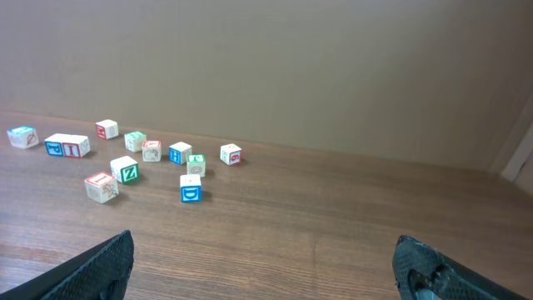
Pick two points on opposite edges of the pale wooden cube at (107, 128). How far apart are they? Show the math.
Actual size ~ 4.0 cm
Edges: (97, 131), (117, 127)
Size in the image = sqrt((117 - 97)**2 + (131 - 127)**2) = 20 px
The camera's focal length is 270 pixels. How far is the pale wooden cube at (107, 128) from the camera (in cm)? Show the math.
Distance from the camera = focal length * actual size / size in the image = 270 * 4.0 / 20 = 54.0 cm
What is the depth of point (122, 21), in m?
0.536
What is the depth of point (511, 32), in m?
0.504
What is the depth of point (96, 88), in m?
0.601
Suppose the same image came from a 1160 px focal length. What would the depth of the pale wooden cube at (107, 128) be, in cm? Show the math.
Distance from the camera = focal length * actual size / size in the image = 1160 * 4.0 / 20 = 232.0 cm
